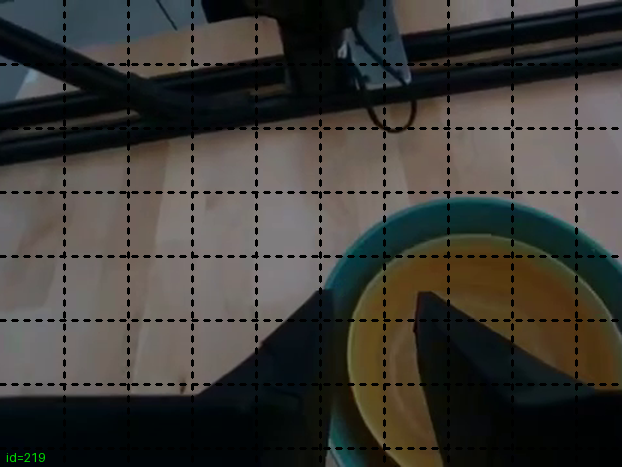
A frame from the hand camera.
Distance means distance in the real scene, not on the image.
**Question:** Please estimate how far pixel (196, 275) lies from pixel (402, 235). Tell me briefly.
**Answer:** I'd say 0.171 m.

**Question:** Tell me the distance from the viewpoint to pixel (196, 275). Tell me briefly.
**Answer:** Somewhere near 0.323 m.

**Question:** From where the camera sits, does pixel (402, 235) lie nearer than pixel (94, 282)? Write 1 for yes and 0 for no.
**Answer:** 1

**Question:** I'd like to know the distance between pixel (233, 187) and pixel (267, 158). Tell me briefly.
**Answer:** roughly 0.040 m

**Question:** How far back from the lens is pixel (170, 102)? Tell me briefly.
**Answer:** It's 0.374 m away.

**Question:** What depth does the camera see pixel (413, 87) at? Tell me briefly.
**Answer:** The camera is 0.367 m from pixel (413, 87).

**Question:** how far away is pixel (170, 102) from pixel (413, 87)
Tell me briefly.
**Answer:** Around 0.215 m, point to point.

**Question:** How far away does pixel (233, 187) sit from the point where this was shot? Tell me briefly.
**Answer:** Approximately 0.362 m.

